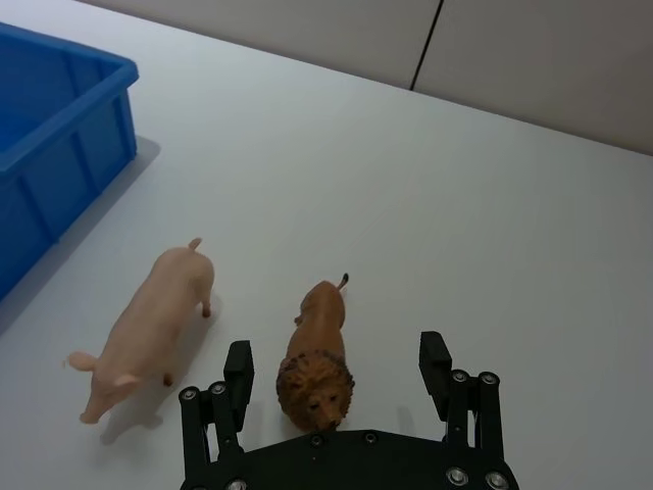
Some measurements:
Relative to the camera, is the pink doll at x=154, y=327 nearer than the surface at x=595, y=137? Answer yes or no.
Yes.
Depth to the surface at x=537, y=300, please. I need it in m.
That's 0.292m.
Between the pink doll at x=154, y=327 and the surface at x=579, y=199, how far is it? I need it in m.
Straight line: 0.393m.
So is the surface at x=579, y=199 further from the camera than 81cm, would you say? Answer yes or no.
No.
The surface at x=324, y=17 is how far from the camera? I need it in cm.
Roughly 45.7cm.
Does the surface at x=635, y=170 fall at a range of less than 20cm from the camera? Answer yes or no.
No.
